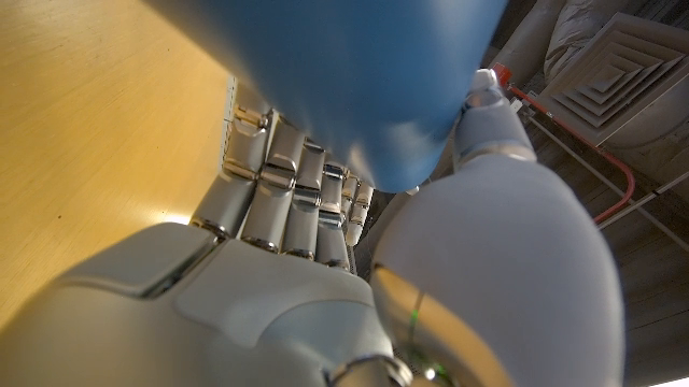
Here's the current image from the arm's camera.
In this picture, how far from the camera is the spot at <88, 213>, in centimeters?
about 30.5 cm

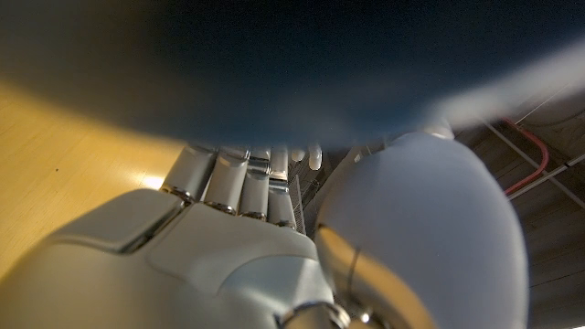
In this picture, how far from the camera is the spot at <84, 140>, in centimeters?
about 30.1 cm

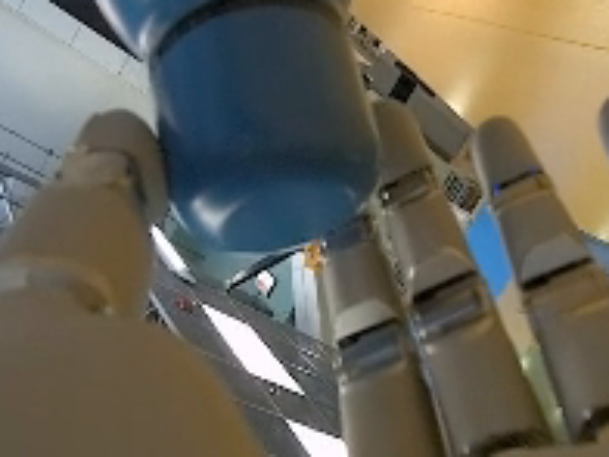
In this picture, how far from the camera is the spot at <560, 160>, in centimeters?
about 112.0 cm

